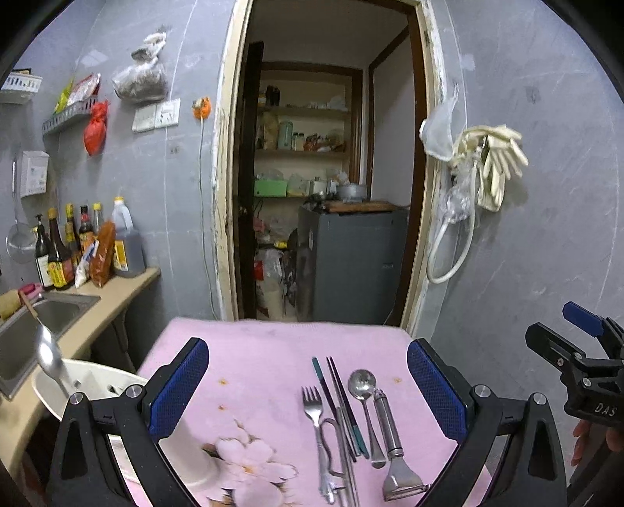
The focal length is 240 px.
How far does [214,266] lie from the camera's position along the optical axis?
0.720 m

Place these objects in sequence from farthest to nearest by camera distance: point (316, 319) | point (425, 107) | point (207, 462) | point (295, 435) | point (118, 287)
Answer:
point (316, 319) → point (425, 107) → point (118, 287) → point (295, 435) → point (207, 462)

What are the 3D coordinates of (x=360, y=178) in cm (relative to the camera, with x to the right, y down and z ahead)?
(41.9, -75.0, 179.4)

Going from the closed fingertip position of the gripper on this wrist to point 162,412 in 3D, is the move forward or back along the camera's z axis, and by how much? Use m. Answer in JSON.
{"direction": "back", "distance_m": 0.072}

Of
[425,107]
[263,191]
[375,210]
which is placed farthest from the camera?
[263,191]

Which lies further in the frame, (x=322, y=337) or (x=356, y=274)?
(x=356, y=274)

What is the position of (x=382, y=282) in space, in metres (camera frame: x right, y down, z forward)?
(0.389, 0.058, 1.234)

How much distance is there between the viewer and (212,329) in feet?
1.325

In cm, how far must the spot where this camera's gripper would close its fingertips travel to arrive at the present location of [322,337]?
30.4

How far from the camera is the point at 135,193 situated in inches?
23.22

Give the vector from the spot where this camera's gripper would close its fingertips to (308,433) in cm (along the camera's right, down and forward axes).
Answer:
(0.0, 16.1, 11.3)

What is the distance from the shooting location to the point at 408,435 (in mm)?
234

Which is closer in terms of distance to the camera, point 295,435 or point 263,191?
point 295,435

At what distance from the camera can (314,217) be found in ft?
3.678

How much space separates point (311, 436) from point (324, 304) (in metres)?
0.977

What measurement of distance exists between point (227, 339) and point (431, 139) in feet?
2.558

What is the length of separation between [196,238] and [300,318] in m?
1.079

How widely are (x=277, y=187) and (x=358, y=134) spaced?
792 millimetres

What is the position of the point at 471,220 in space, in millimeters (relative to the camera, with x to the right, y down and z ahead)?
(504, -157, 608)

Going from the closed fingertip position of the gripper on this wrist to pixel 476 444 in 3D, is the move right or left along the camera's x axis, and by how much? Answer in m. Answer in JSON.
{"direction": "right", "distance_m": 0.047}

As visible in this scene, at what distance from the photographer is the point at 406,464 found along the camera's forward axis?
19.3 cm

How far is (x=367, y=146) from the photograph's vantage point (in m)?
1.653

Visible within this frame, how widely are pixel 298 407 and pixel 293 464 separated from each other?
0.087 metres

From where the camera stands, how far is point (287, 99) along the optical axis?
1.634m

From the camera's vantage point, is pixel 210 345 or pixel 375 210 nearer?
pixel 210 345

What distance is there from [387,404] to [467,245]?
62.2 centimetres

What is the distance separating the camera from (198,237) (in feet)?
2.224
